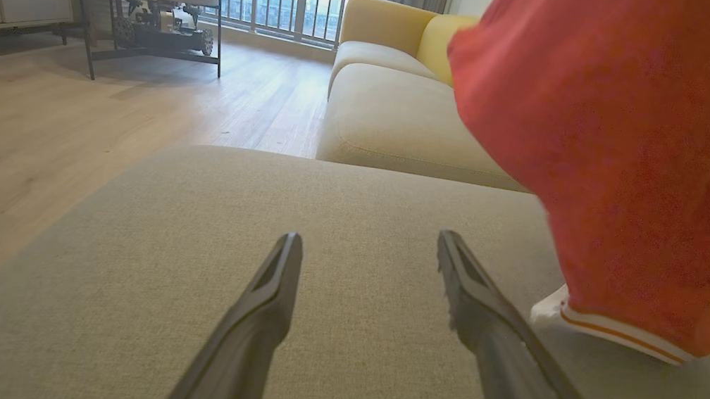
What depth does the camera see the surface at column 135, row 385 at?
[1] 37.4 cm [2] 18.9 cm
2
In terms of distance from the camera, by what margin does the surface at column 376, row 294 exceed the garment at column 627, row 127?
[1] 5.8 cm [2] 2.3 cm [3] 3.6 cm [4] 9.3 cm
4
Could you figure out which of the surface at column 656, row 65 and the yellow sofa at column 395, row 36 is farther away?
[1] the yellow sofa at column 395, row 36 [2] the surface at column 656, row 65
1
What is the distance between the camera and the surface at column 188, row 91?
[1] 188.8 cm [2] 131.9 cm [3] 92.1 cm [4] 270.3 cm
1
